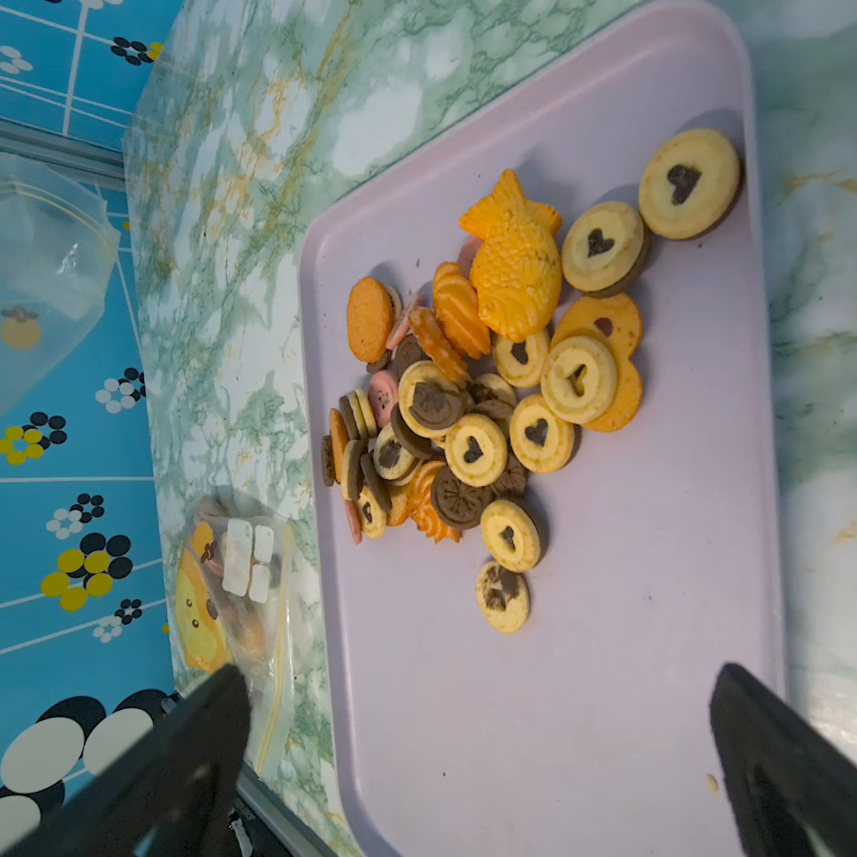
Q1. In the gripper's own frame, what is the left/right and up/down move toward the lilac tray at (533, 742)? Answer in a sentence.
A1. Move 0.029 m to the right and 0.129 m down.

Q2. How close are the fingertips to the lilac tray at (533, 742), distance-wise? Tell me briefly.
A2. Something like 0.150 m.

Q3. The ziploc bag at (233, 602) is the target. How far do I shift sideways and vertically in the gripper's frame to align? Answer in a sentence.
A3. The alignment correction needed for the ziploc bag at (233, 602) in the tool frame is 0.196 m to the left and 0.215 m down.

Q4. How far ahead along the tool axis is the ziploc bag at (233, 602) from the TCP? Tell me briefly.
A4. Looks like 0.227 m.

